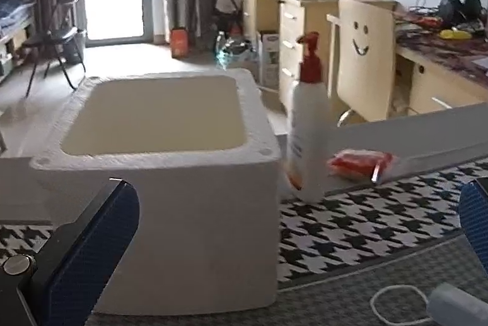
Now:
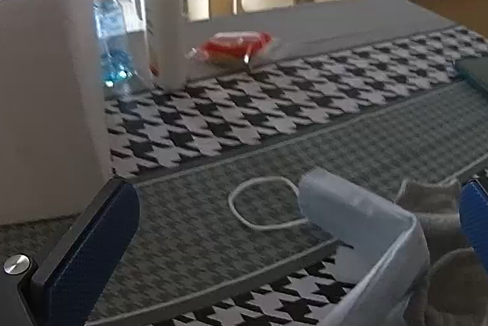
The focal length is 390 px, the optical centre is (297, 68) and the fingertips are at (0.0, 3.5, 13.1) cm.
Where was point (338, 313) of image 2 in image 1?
out of view
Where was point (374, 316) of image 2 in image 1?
out of view
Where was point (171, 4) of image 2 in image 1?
[320, 135]
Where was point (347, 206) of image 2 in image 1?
[467, 313]
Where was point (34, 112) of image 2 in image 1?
[235, 242]
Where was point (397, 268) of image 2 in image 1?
out of view
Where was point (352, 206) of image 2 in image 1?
[471, 313]
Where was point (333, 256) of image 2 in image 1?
out of view
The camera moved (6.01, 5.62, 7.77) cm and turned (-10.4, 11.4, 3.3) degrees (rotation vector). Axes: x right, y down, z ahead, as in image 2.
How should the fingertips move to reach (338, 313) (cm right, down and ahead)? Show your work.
Match in image 1: out of view, so can't triangulate
Estimated depth ≈ 15.0 cm
Right of the camera ≈ 1.8 cm
Down from the camera ≈ 11.0 cm
Offset = (right, down, depth) - fingertips = (1.8, 11.0, 15.0) - (0.0, 3.5, 13.1) = (1.8, 7.5, 1.9) cm
Between the fingers? no
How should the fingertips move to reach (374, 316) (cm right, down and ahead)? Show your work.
Match in image 1: out of view, so can't triangulate
Estimated depth ≈ 15.2 cm
Right of the camera ≈ 3.6 cm
Down from the camera ≈ 11.5 cm
Offset = (right, down, depth) - fingertips = (3.6, 11.5, 15.2) - (0.0, 3.5, 13.1) = (3.6, 8.0, 2.1) cm
Between the fingers? no
